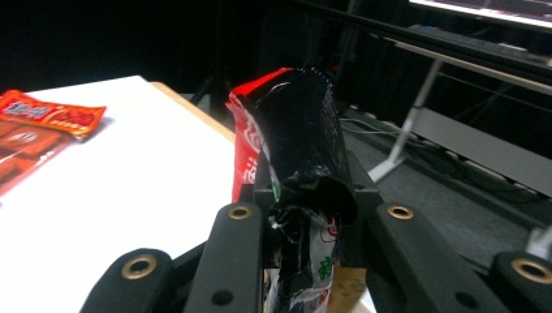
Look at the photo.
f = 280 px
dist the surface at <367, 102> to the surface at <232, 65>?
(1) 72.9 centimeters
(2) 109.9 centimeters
(2)
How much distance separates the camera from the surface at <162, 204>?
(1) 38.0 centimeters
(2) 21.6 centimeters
(1)
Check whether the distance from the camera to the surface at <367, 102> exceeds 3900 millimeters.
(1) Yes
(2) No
(2)
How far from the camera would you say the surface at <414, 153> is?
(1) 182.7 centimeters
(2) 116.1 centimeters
(1)
